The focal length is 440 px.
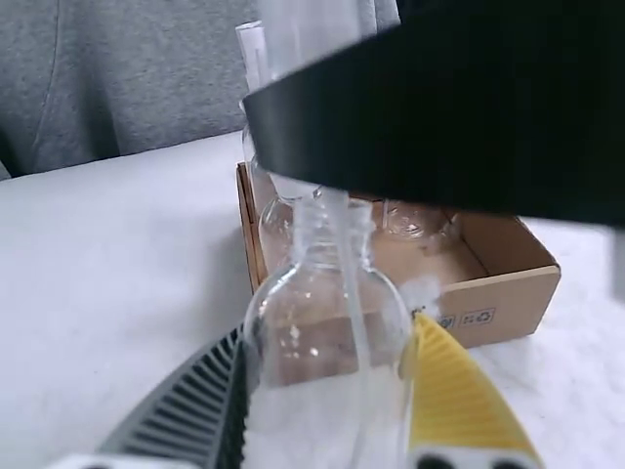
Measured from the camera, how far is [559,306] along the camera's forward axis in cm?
26.3

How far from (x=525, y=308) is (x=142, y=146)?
0.40 meters

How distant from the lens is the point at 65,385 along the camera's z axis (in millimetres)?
242

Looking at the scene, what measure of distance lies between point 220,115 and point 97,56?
0.404ft

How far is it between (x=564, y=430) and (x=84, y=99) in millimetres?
469

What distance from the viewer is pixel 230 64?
0.44 meters

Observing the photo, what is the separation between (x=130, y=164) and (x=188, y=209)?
110 millimetres

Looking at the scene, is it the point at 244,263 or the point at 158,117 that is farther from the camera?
the point at 158,117

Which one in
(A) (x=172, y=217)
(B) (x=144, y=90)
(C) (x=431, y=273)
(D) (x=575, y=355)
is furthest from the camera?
(B) (x=144, y=90)

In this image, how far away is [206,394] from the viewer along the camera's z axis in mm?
85

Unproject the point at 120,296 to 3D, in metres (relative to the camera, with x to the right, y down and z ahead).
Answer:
(-0.128, 0.041, 0.292)

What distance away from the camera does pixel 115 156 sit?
0.48 meters

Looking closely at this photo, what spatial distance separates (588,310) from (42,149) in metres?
0.50

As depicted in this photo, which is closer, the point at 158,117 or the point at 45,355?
the point at 45,355

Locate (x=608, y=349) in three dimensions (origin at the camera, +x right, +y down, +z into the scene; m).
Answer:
(0.158, 0.062, 0.237)

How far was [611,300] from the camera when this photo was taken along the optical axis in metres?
0.26

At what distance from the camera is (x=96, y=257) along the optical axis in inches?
12.77

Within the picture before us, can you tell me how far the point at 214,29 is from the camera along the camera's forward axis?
1.364ft

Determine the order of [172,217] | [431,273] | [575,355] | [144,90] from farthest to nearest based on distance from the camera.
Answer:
[144,90], [172,217], [431,273], [575,355]

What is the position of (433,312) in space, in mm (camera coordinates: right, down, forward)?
(59, 39, 220)

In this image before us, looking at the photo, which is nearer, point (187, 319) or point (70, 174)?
point (187, 319)

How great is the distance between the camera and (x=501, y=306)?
227mm

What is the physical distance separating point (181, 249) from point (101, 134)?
22.1 centimetres
